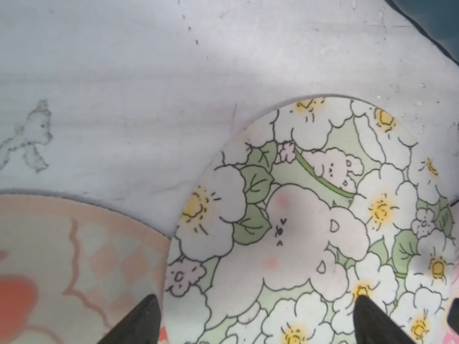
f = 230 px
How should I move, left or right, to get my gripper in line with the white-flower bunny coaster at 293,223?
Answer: Looks like right.
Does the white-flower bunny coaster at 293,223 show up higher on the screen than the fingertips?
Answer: Yes.
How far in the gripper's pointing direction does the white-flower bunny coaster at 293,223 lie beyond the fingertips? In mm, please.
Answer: Close to 34 millimeters.
